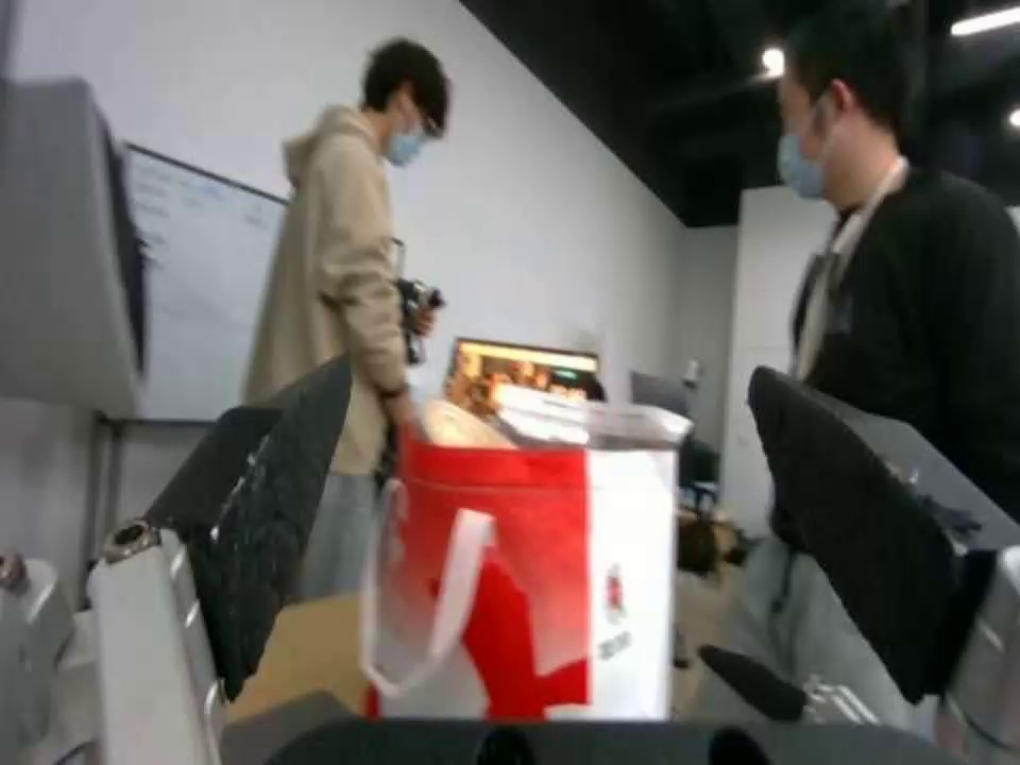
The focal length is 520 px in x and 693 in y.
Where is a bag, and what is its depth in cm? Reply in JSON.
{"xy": [519, 588], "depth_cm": 44.9}
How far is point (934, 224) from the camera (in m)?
0.93
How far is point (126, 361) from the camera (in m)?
1.56
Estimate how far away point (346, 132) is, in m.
1.33
